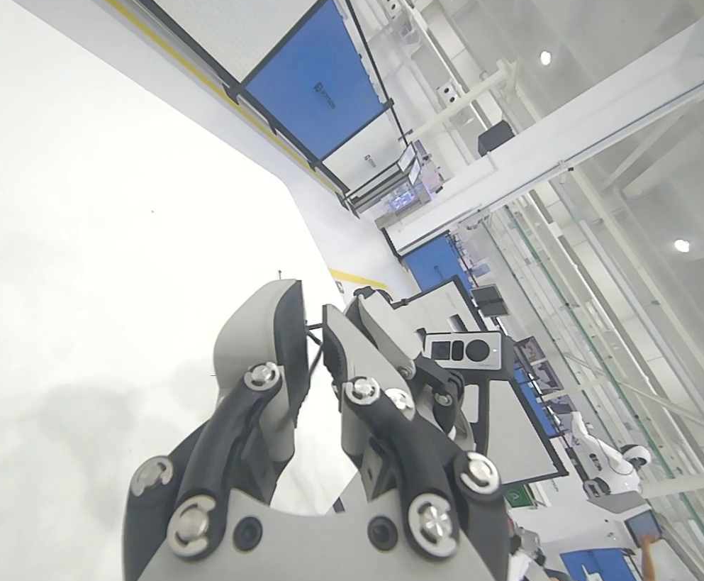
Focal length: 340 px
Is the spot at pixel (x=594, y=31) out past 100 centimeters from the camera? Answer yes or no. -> yes
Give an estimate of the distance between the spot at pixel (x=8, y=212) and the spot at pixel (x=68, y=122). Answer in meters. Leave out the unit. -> 0.133
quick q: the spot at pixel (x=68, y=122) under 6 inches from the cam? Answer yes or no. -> no
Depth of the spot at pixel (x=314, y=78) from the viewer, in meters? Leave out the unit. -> 2.402
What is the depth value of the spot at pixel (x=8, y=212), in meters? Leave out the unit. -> 0.195
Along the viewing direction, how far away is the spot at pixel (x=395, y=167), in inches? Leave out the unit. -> 146.6
